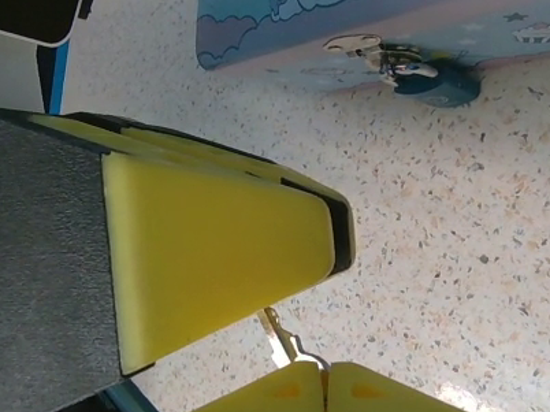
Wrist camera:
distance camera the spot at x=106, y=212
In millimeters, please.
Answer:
Looks like 86 millimeters.
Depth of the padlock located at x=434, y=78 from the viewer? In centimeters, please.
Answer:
The padlock located at x=434, y=78 sits about 19.5 centimeters away.
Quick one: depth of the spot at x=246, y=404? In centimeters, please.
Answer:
About 7.6 centimeters.
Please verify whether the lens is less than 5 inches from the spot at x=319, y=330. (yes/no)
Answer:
No
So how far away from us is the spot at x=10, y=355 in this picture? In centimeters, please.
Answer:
Approximately 9.7 centimeters.
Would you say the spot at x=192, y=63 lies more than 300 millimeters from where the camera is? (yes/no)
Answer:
Yes
